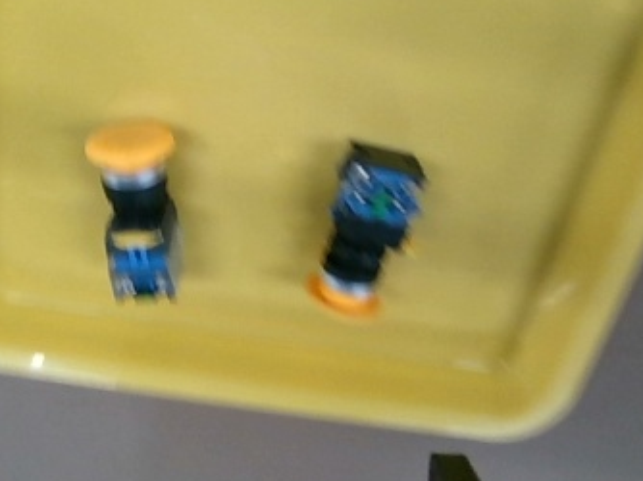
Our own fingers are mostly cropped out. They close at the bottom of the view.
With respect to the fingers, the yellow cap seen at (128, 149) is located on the left.
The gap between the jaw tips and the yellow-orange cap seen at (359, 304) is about 20.0 cm.
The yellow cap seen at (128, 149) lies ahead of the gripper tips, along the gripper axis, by 17.2 cm.
